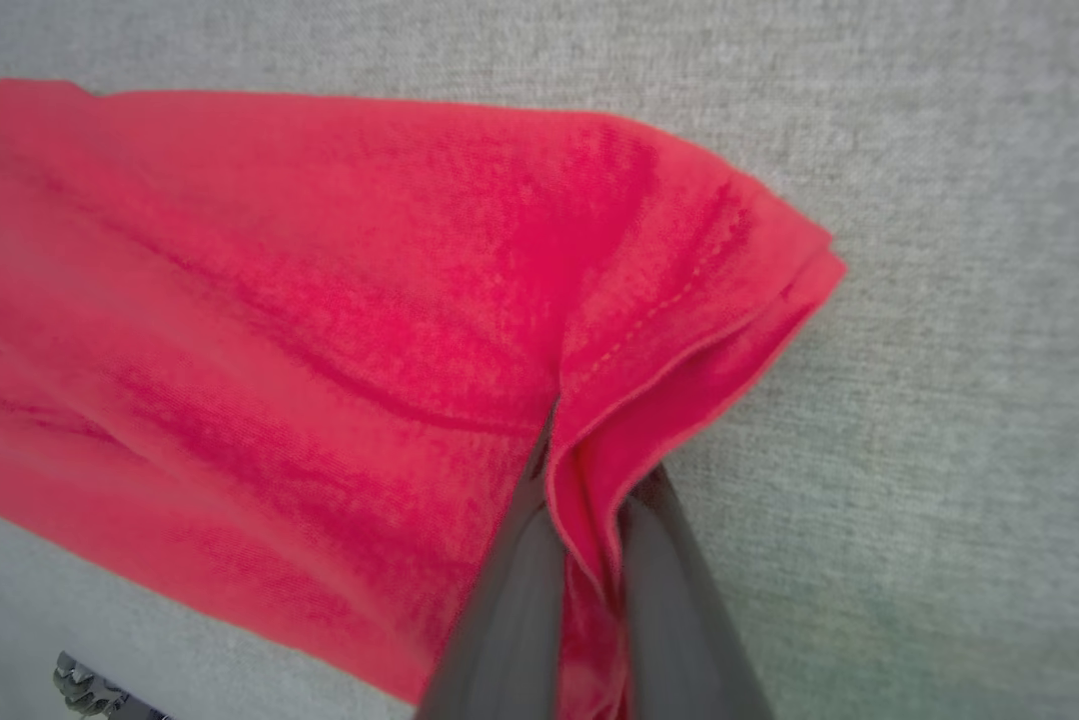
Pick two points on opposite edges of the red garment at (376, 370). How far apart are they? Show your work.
True span ≈ 13.7 cm
Edges: (355, 675), (396, 101)
Span in pixels = √((396 - 355)² + (675 - 101)²) = 575 px
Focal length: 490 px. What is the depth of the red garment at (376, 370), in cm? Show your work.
Distance from the camera = focal length × true span / span in pixels = 490 × 13.7 / 575 = 11.7 cm
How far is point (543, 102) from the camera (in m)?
0.094
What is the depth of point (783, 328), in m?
0.080
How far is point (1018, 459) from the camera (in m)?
0.077
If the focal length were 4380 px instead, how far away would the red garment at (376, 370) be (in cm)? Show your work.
Distance from the camera = focal length × true span / span in pixels = 4380 × 13.7 / 575 = 104.4 cm
